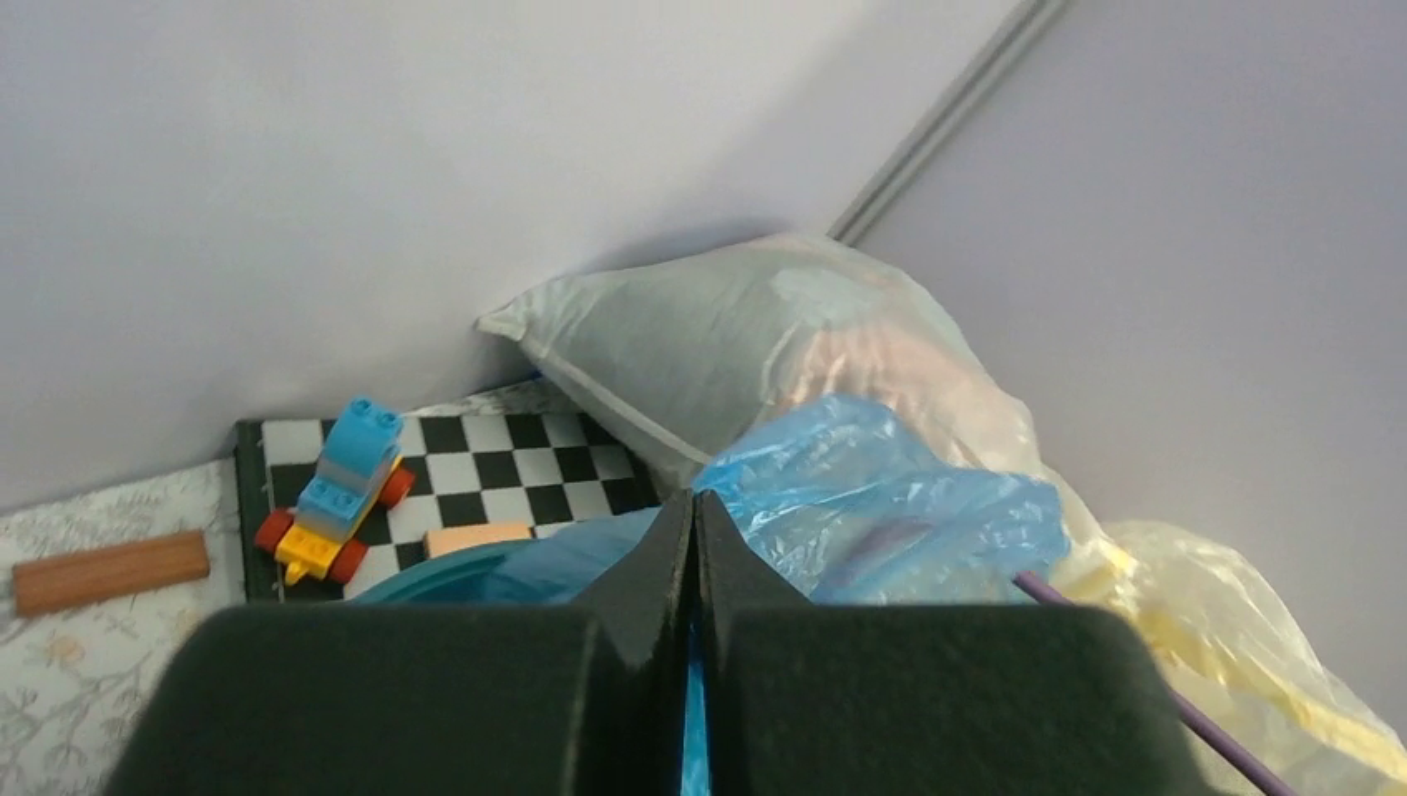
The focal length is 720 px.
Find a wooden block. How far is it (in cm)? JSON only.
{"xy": [108, 572], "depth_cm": 42.4}
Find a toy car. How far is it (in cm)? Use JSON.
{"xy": [340, 490], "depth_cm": 43.4}
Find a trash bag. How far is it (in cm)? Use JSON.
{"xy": [880, 506], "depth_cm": 15.8}
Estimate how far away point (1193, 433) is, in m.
0.724
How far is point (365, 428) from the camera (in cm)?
41.5
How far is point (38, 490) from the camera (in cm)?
43.2
